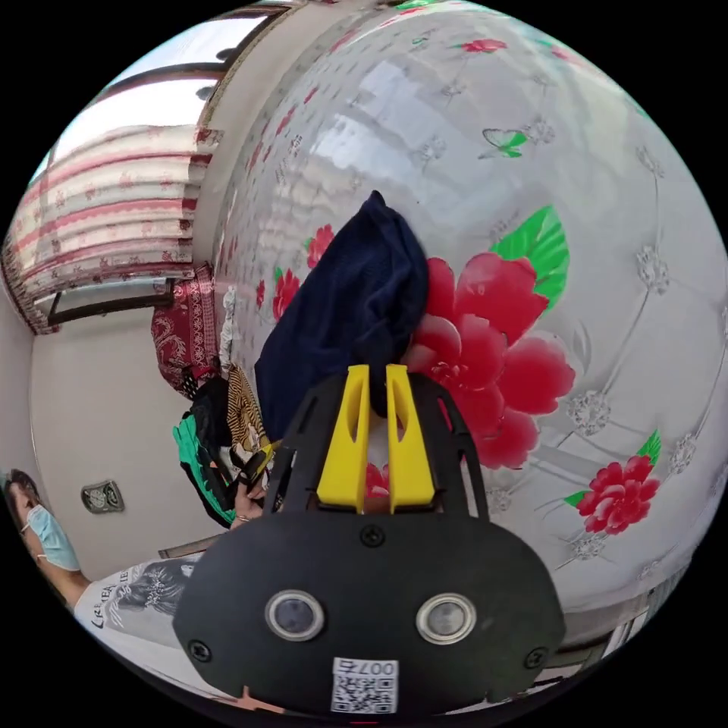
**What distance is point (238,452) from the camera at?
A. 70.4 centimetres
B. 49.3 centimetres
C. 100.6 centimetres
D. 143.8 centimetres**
A

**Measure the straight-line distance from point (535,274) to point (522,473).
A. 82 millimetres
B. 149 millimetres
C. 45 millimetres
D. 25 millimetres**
B

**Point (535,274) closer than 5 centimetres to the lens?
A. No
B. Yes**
A

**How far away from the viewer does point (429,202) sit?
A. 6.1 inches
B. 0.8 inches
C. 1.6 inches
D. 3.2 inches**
A

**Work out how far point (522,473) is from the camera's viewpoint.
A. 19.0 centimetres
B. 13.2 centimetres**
B

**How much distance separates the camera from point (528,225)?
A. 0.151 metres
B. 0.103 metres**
B

